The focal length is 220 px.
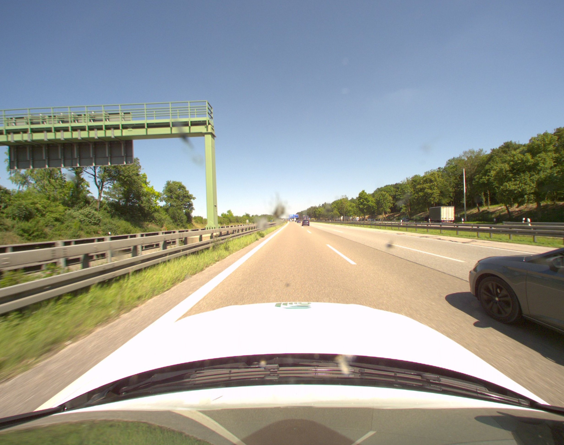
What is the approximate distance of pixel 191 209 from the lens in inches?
2348

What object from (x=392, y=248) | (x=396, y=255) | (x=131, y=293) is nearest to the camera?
(x=131, y=293)

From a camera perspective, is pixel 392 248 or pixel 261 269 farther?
pixel 392 248

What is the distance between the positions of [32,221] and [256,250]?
29.7 m

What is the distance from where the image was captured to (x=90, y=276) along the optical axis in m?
4.19

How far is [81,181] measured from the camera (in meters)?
36.4

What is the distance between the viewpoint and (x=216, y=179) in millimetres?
14045

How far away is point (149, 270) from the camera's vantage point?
5498mm

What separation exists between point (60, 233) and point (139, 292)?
31292 millimetres

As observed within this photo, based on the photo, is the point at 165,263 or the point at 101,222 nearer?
the point at 165,263

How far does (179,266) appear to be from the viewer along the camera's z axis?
598 cm

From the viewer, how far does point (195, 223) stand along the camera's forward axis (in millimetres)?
69324

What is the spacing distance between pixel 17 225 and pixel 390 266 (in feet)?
112

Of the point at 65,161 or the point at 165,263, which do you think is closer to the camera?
the point at 165,263

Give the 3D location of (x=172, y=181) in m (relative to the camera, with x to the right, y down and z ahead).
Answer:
(-27.64, -10.29, 57.48)

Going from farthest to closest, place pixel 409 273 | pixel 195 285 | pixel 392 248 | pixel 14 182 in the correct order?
pixel 14 182
pixel 392 248
pixel 409 273
pixel 195 285

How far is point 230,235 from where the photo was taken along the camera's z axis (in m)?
13.0

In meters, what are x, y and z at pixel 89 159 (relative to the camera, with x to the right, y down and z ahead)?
(-12.36, -4.03, 14.78)

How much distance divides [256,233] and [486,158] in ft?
217

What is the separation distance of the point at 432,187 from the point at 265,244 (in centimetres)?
6935

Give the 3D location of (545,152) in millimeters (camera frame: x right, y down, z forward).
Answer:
(39909, -10431, 31865)

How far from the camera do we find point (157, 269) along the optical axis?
579cm

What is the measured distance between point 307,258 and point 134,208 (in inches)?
1688
